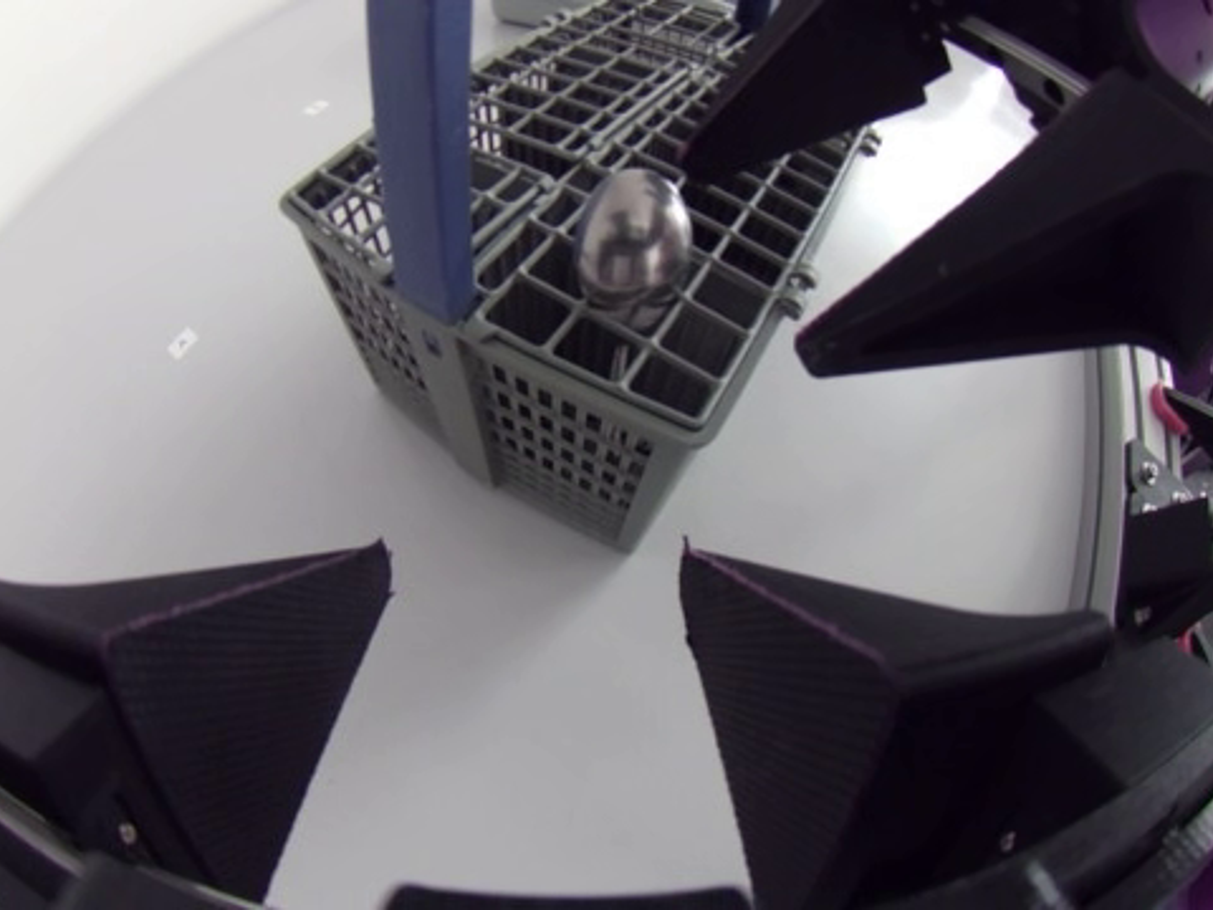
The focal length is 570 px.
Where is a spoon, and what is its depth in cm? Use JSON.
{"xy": [635, 233], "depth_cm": 12.0}
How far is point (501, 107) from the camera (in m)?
0.181
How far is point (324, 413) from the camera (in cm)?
25.6
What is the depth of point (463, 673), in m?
0.205
